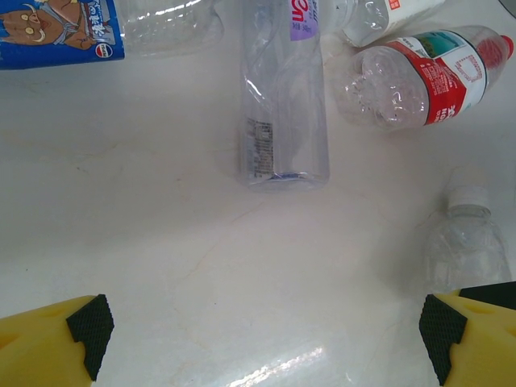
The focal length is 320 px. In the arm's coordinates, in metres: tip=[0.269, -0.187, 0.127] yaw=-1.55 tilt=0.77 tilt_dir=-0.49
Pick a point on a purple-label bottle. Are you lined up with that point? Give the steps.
Purple-label bottle: pixel (284, 97)
Spot straight below the gripper: (185, 284)
Offset right in the image ≈ 0.047 m
Offset up in the image ≈ 0.113 m
Image right, in the arm's axes = (cos(yaw), sin(yaw)) = (cos(-1.55), sin(-1.55)) = (0.021, -1.000)
Image up, in the arm's axes = (-sin(yaw), cos(yaw)) = (1.000, 0.021)
Move = offset right · image right + offset up · image up = 0.047 · (0.021, -1.000) + 0.113 · (1.000, 0.021) = (0.114, -0.045) m
Target = tip + move = (0.269, -0.187) + (0.114, -0.045) = (0.383, -0.232) m
Distance to move = √(0.114² + (-0.045)²) = 0.123 m
Lined up (within 0.02 m)? 0.123 ≥ 0.02, so no
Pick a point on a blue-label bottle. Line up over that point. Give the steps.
Blue-label bottle: pixel (60, 28)
Spot straight below the gripper: (185, 284)
Offset right in the image ≈ -0.072 m
Offset up in the image ≈ 0.124 m
Image right, in the arm's axes = (cos(yaw), sin(yaw)) = (cos(-1.55), sin(-1.55)) = (0.021, -1.000)
Image up, in the arm's axes = (-sin(yaw), cos(yaw)) = (1.000, 0.021)
Move = offset right · image right + offset up · image up = -0.072 · (0.021, -1.000) + 0.124 · (1.000, 0.021) = (0.122, 0.075) m
Target = tip + move = (0.269, -0.187) + (0.122, 0.075) = (0.391, -0.112) m
Distance to move = √(0.122² + 0.075²) = 0.143 m
Already lined up (within 0.02 m)? 0.143 ≥ 0.02, so no
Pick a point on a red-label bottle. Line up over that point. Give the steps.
Red-label bottle: pixel (427, 76)
Spot straight below the gripper: (185, 284)
Offset right in the image ≈ 0.163 m
Offset up in the image ≈ 0.148 m
Image right, in the arm's axes = (cos(yaw), sin(yaw)) = (cos(-1.55), sin(-1.55)) = (0.021, -1.000)
Image up, in the arm's axes = (-sin(yaw), cos(yaw)) = (1.000, 0.021)
Move = offset right · image right + offset up · image up = 0.163 · (0.021, -1.000) + 0.148 · (1.000, 0.021) = (0.151, -0.160) m
Target = tip + move = (0.269, -0.187) + (0.151, -0.160) = (0.420, -0.347) m
Distance to move = √(0.151² + (-0.160)²) = 0.220 m
Already lined up (within 0.02 m)? 0.220 ≥ 0.02, so no
